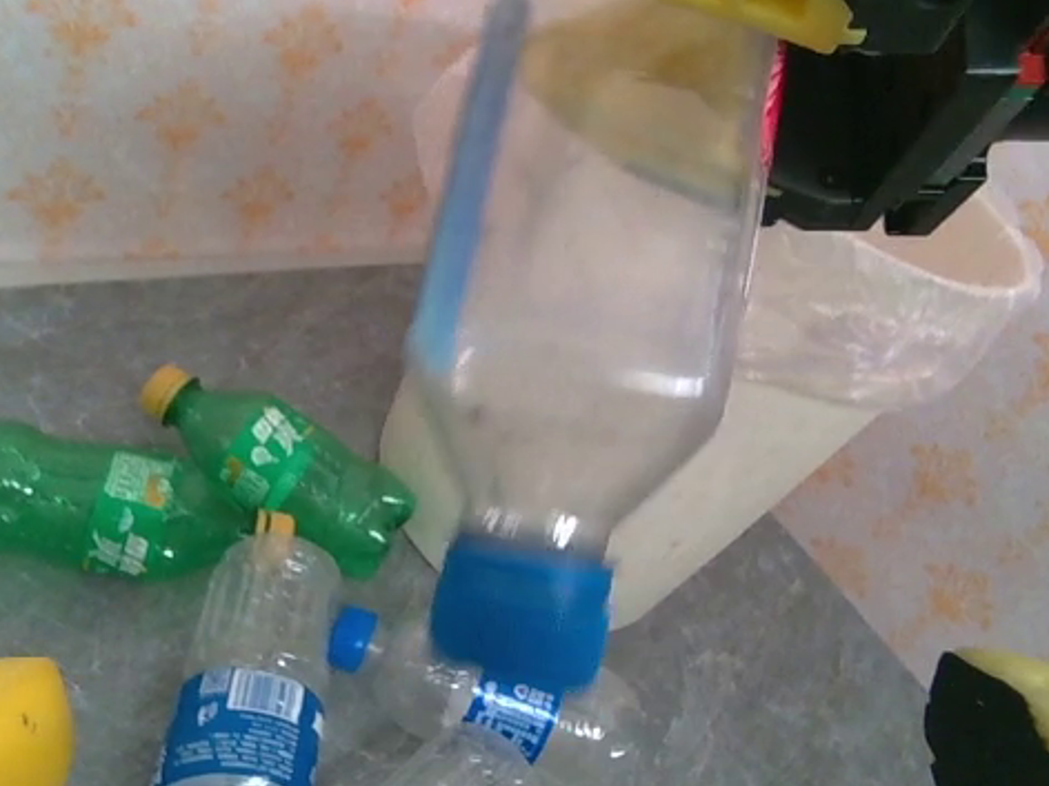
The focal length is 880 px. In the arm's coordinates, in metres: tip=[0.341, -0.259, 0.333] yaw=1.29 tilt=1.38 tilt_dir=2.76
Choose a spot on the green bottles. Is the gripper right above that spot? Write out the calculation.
Green bottles: pixel (116, 500)
Spot straight below the gripper: below the image
Error right in the image ≈ -0.065 m
Error up in the image ≈ 0.222 m
Image right, in the arm's axes = (cos(yaw), sin(yaw)) = (cos(1.29), sin(1.29)) = (0.277, 0.961)
Image up, in the arm's axes = (-sin(yaw), cos(yaw)) = (-0.961, 0.277)
Move = error right × image right + error up × image up = -0.065 × (0.277, 0.961) + 0.222 × (-0.961, 0.277) = (-0.231, -0.001) m
New position = tip + move = (0.341, -0.259) + (-0.231, -0.001) = (0.110, -0.260) m
Distance to move = √((-0.231)² + (-0.001)²) = 0.231 m
Lined up (within 0.02 m)? 0.231 ≥ 0.02, so no
